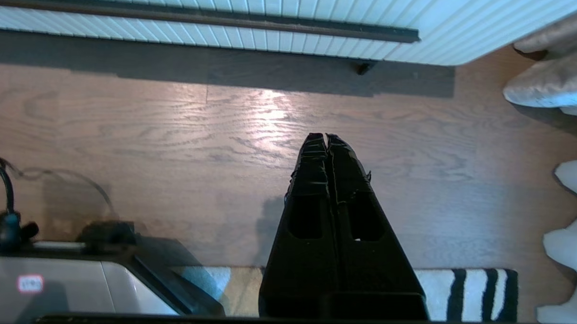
camera range to the striped rug @ (472, 292): 70.5 centimetres
pixel (79, 16) depth from viewpoint: 45.9 centimetres
pixel (366, 141) depth (from camera): 69.1 centimetres
estimated depth of pixel (521, 305): 71.5 centimetres
estimated 3D distance, the striped rug @ (472, 292) to pixel (400, 127): 42.4 centimetres
Euclidean distance pixel (521, 305) to pixel (296, 58): 79.2 centimetres
